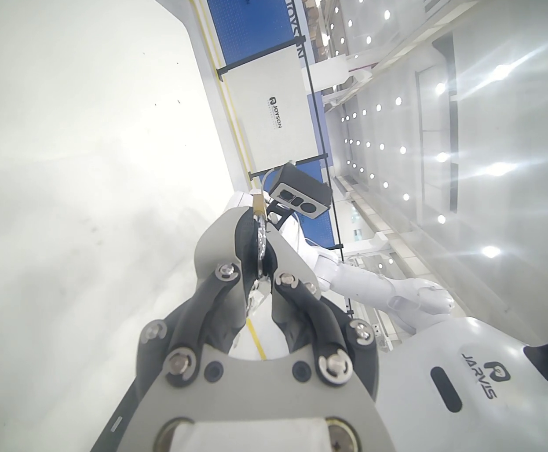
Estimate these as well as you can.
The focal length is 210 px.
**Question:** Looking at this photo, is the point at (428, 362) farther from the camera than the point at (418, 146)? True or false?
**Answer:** false

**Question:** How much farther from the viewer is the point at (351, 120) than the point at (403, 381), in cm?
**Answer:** Just about 766.0 centimeters.

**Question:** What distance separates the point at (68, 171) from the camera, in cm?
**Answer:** 21.4 centimeters.

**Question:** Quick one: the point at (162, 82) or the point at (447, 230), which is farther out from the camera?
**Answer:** The point at (447, 230) is further away.

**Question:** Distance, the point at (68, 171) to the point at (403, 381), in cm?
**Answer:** I get 59.2 centimeters.

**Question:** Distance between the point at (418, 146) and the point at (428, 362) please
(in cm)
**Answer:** It comes to 686.4 centimeters.

